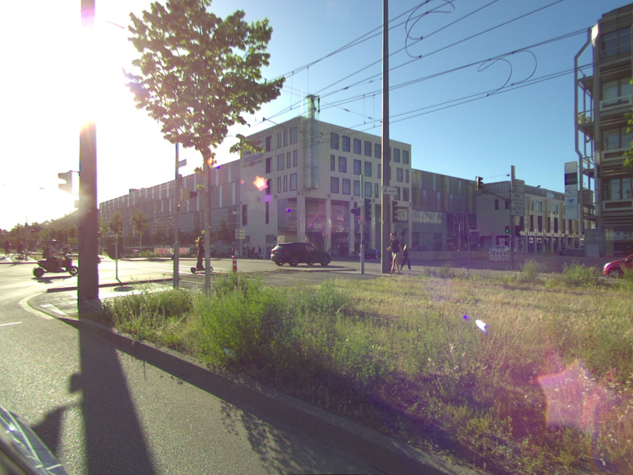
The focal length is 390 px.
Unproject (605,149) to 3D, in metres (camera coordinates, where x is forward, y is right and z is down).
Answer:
(32.49, 24.63, -7.28)

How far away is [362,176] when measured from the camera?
6785 cm

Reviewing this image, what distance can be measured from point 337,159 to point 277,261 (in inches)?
1600

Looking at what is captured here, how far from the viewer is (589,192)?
117 feet

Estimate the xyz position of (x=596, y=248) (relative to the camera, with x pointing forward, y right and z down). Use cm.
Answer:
(5534, 4054, 155)

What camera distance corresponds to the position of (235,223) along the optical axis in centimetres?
7402

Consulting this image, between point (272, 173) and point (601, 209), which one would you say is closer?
point (601, 209)

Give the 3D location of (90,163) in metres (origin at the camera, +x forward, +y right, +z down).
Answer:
(10.59, -5.90, -1.88)

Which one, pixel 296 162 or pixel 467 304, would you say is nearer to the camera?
pixel 467 304

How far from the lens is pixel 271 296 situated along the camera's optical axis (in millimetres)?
9197

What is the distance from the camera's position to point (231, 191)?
248 ft

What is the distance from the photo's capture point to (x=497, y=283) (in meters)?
13.1

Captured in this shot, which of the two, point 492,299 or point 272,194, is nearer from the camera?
point 492,299

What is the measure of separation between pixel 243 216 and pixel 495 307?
2630 inches

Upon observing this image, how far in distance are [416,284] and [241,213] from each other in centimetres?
6215

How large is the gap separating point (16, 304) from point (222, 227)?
5977cm

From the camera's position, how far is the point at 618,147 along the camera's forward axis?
3600cm

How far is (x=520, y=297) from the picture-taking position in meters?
9.54

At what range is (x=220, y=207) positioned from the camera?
78.5 m

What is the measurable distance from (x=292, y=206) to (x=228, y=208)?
18.8 metres

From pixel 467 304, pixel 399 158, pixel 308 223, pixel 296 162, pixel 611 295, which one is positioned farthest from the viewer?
pixel 399 158

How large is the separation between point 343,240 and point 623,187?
46.6m

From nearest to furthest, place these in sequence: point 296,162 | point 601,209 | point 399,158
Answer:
point 601,209 < point 296,162 < point 399,158
